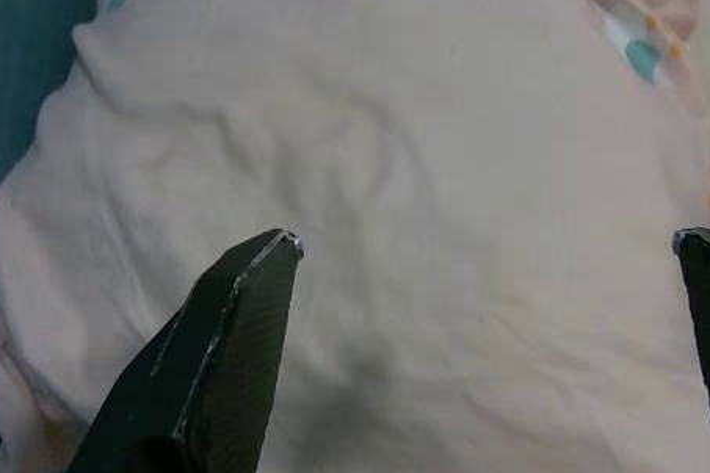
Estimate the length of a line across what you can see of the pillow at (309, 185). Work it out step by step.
True size ≈ 33.9 cm
Edge pixels: (3, 185), (709, 185)
Apparent size = 709 − 3 = 706 px
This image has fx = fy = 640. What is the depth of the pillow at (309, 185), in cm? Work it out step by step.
Distance from the camera = focal length × true size ÷ apparent size = 640 × 33.9 ÷ 706 = 30.7 cm
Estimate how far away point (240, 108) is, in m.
0.283
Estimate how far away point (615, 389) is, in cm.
24.4
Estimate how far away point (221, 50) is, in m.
0.299
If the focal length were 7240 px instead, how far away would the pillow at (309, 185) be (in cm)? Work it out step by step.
Distance from the camera = focal length × true size ÷ apparent size = 7240 × 33.9 ÷ 706 = 347.6 cm
